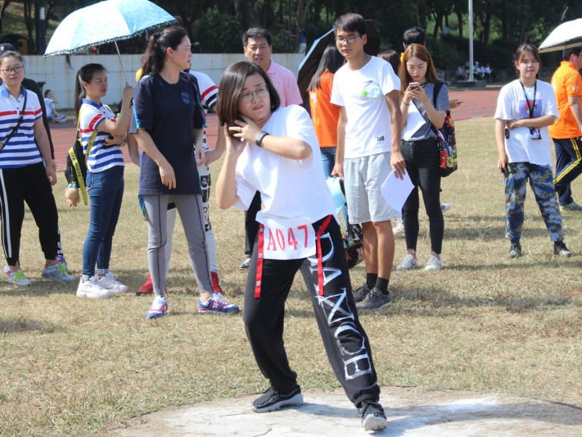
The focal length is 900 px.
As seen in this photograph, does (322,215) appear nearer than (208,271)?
Yes

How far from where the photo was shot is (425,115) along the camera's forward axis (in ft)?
25.3

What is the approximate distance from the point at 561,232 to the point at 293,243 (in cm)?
458

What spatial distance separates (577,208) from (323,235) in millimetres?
7053

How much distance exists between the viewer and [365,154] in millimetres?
6523

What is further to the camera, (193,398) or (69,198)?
(69,198)

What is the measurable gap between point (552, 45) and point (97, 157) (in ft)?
16.4

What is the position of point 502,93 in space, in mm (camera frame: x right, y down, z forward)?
(1891, -1121, 8015)

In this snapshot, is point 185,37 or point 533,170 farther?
point 533,170

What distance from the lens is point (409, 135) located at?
769 centimetres

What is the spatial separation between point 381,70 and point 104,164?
2.36 m

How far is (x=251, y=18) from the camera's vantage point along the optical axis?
46.3 metres

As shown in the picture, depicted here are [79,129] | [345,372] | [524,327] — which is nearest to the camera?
[345,372]

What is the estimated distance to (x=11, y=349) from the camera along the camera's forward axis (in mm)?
5845

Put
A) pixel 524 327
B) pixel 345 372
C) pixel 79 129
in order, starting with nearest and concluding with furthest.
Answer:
1. pixel 345 372
2. pixel 524 327
3. pixel 79 129

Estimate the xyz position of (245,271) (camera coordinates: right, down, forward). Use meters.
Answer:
(-0.41, 0.48, 8.07)

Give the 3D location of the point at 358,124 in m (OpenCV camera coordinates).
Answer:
(0.49, -0.69, 6.57)

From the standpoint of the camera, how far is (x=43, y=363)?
5497 millimetres

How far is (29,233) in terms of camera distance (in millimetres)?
10611

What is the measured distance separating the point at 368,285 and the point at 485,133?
14944 millimetres

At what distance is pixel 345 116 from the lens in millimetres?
6652

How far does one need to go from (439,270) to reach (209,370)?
10.1 ft

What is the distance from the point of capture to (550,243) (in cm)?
850
